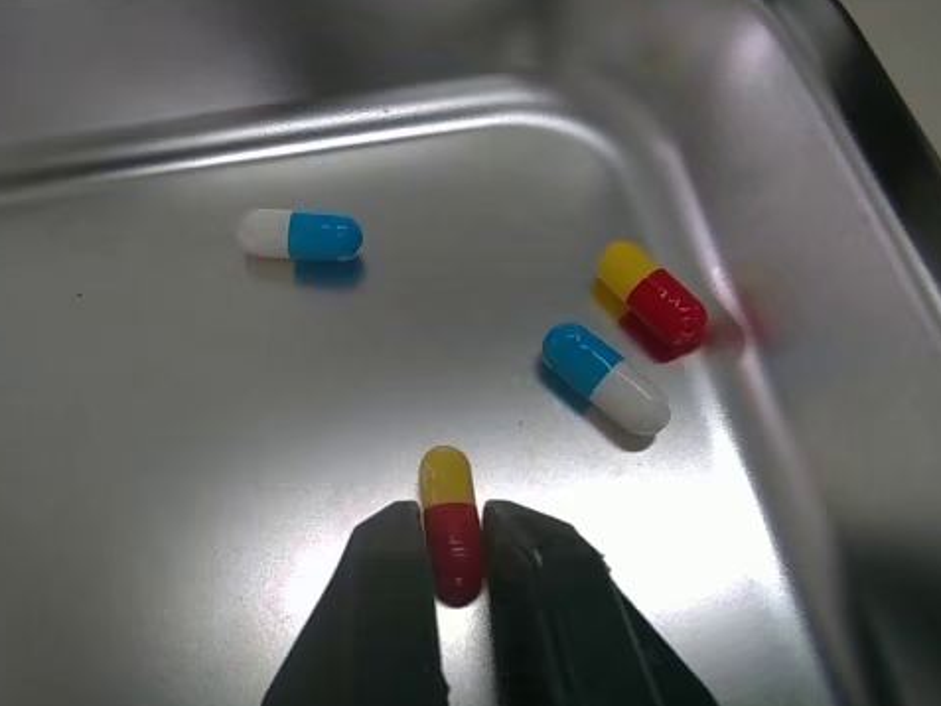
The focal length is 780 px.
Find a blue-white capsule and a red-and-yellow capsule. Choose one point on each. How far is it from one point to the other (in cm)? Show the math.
Blue-white capsule: pixel (273, 233), depth: about 11.8 cm
Red-and-yellow capsule: pixel (671, 312), depth: about 11.1 cm
Gap in the image plane: about 5.9 cm
Depth gap = 11.8 - 11.1 = 0.7 cm
Distance = sqrt(gap in the image plane^2 + depth gap^2) = sqrt(5.9^2 + 0.7^2) = 5.9 cm
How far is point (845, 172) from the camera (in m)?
0.100
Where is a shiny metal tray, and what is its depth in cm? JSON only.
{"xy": [75, 450], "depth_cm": 11.0}
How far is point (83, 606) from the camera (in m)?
0.101
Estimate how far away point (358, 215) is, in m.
0.126
